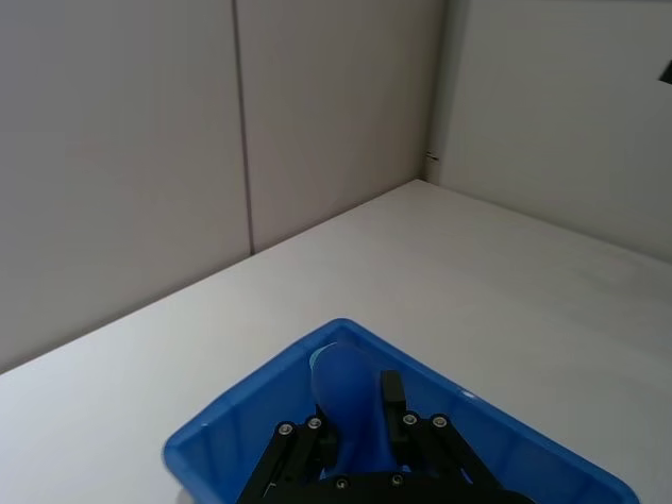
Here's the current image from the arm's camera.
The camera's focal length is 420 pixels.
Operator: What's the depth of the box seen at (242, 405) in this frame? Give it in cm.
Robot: 28.8 cm.
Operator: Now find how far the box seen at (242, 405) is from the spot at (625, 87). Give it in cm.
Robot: 65.5 cm.
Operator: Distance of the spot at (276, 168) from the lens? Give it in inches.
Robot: 21.9 in.
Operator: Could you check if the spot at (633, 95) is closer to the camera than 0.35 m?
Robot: No.
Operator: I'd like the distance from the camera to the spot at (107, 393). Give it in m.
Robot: 0.371 m.
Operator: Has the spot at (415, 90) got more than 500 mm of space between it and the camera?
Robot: Yes.
